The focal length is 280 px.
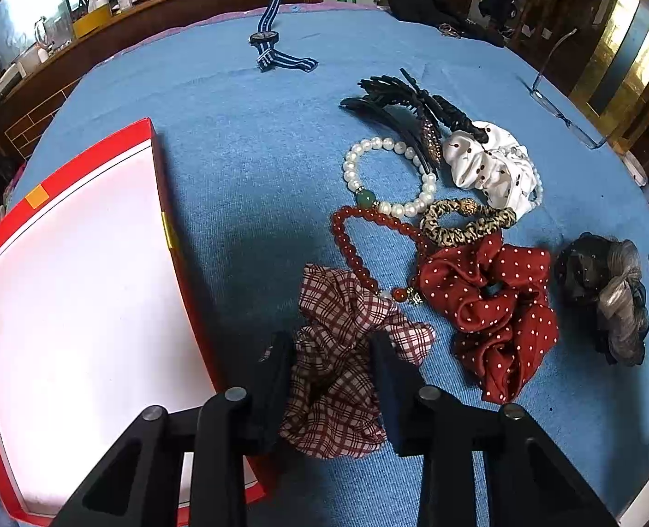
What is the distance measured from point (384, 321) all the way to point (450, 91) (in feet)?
0.924

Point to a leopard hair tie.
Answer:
(469, 230)

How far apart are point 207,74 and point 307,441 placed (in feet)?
1.178

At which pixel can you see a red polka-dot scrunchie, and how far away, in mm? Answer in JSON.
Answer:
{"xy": [497, 308], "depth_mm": 118}

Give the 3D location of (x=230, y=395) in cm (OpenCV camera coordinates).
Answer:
(-2.8, 3.8, 7.3)

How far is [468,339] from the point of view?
0.129m

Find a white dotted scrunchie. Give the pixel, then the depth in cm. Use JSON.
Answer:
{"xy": [492, 170], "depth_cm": 15.4}

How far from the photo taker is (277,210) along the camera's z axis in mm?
175

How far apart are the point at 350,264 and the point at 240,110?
0.178m

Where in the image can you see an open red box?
(81, 281)

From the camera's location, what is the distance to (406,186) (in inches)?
7.37

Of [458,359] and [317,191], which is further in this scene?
[317,191]

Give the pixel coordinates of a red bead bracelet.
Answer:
[349,248]

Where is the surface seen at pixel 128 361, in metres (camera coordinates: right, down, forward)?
(-0.110, 0.054, 0.124)

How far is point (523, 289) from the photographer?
124mm

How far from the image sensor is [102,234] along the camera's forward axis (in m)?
0.156

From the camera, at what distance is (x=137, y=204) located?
168mm

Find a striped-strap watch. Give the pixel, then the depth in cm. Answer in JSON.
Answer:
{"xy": [266, 38], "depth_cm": 28.6}

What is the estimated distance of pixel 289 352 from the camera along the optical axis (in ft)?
0.331

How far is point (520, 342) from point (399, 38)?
0.438 meters

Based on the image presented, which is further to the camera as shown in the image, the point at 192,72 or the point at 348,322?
the point at 192,72

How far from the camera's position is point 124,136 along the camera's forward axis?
17.5 cm

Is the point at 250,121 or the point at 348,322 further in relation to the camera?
the point at 250,121
